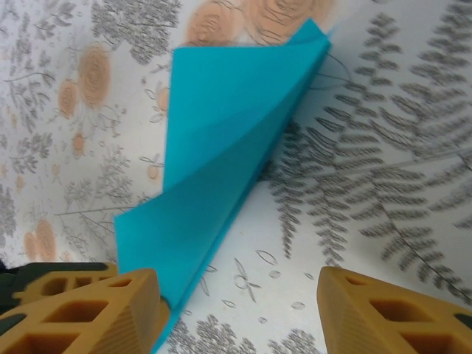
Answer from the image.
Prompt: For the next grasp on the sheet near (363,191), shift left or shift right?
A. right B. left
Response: A

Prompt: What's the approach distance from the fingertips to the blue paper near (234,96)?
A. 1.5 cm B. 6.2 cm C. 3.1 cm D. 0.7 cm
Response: B

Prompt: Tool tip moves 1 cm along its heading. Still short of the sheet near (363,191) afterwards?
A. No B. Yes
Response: B

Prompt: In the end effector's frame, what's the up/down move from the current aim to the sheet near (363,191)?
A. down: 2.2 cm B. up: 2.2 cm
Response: B

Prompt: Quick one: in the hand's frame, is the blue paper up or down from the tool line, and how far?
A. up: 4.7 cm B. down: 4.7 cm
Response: A

